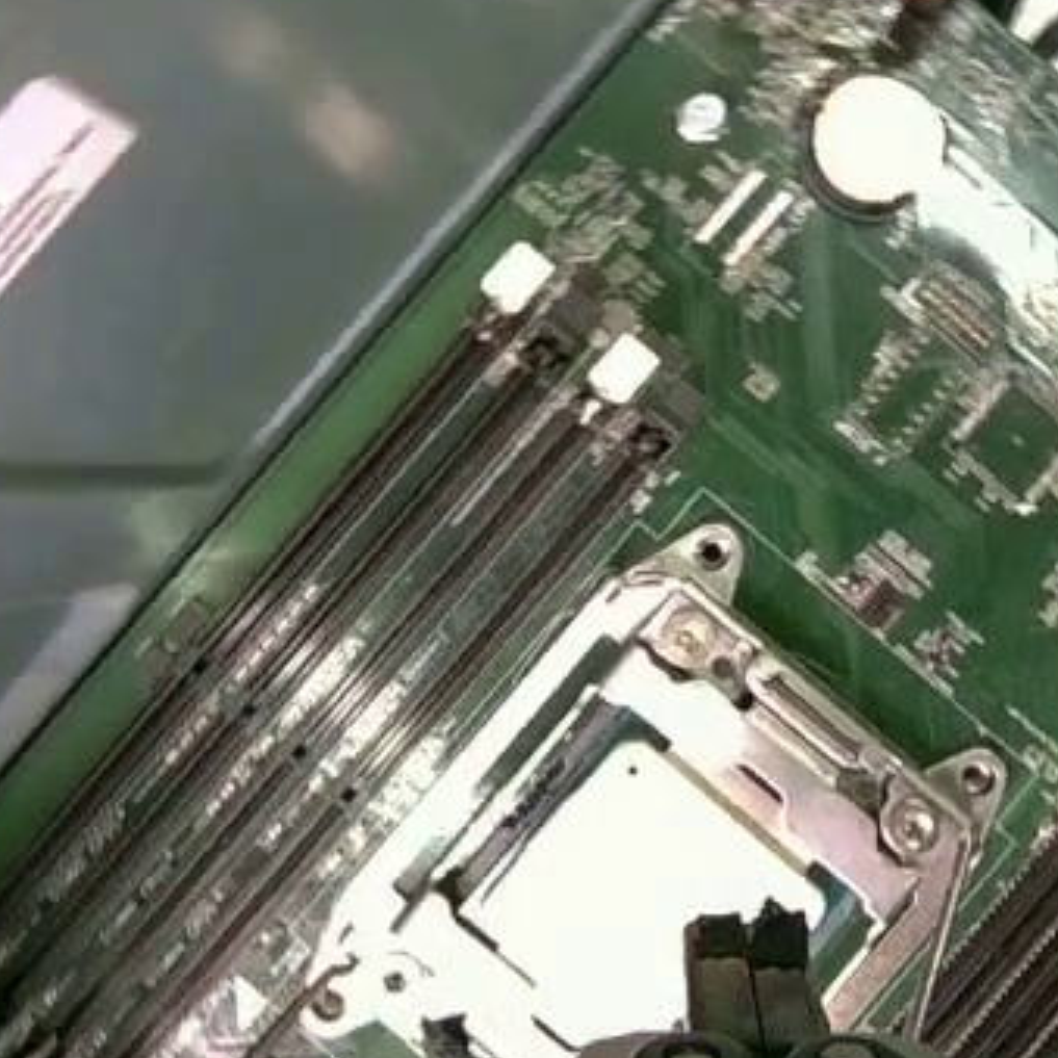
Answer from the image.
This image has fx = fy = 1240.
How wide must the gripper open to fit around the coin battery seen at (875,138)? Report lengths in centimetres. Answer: Approx. 2.1 centimetres
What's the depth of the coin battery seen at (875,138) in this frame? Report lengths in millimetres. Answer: Approx. 194 millimetres
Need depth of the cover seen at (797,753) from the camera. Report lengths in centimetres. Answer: Approx. 19.2 centimetres
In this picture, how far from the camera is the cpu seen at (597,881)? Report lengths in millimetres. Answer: Approx. 189 millimetres
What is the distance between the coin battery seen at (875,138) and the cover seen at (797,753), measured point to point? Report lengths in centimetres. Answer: Approx. 9.7 centimetres
